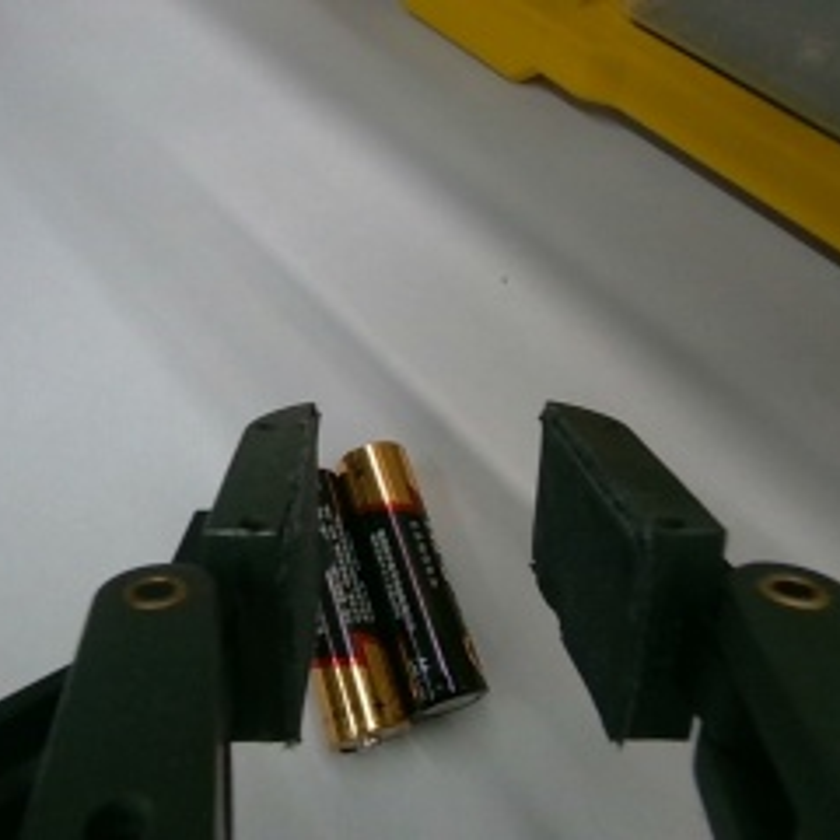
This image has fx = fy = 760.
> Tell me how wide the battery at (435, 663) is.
Approximately 0.013 metres.
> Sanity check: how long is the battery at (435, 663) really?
My estimate is 0.049 metres.
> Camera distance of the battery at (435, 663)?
About 0.124 metres from the camera.
